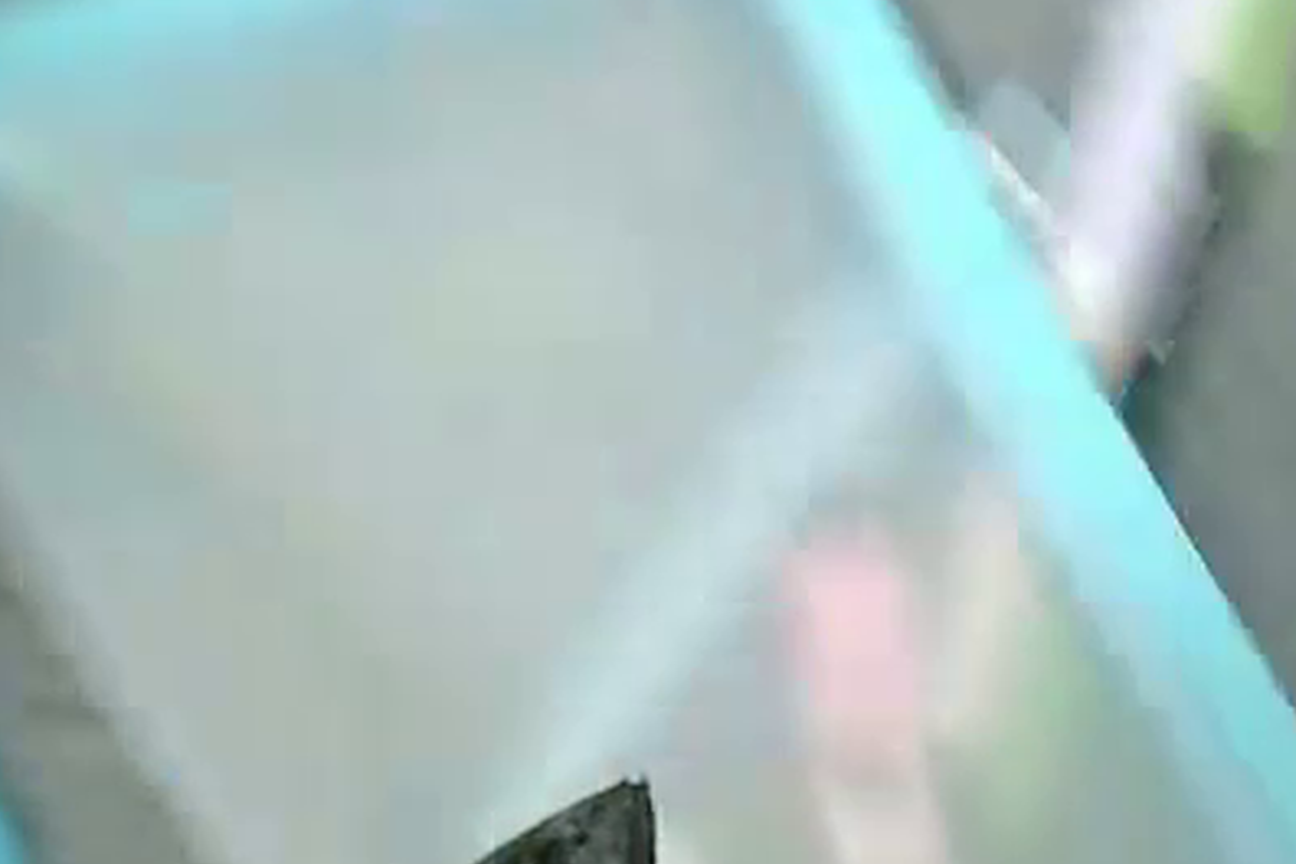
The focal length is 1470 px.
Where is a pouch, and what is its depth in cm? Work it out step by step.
Pixel: (688, 571)
Edges: (210, 859), (1066, 321)
Size in the image = sqrt((1066 - 210)^2 + (859 - 321)^2) = 1011 px
True size ≈ 14.7 cm
Distance = focal length * true size / size in the image = 1470 * 14.7 / 1011 = 21.4 cm
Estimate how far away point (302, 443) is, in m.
0.205
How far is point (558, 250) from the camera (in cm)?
20.8
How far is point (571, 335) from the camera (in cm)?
21.0
